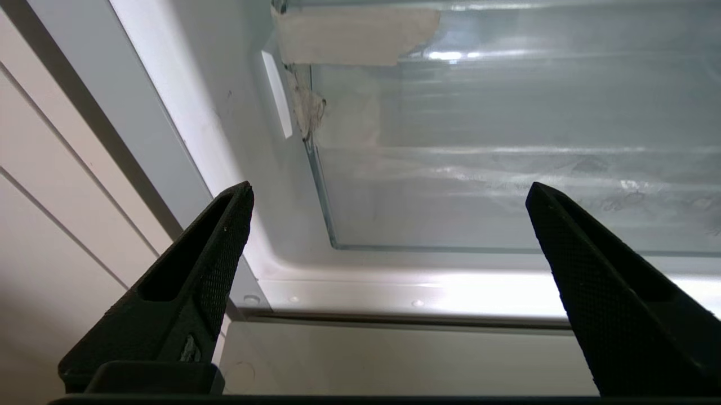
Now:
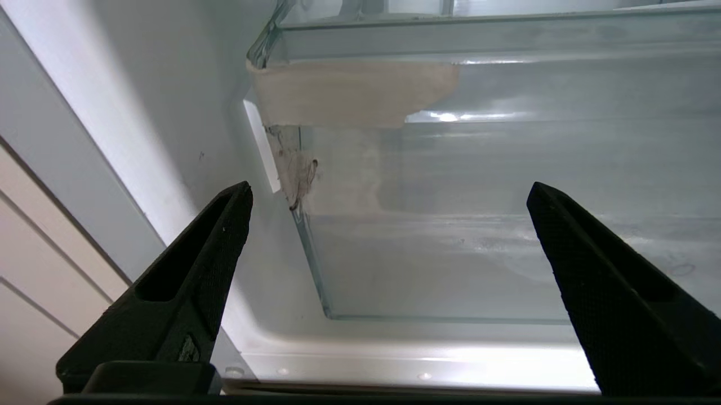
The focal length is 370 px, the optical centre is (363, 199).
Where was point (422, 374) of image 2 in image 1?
[416, 301]
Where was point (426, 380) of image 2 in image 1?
[419, 307]
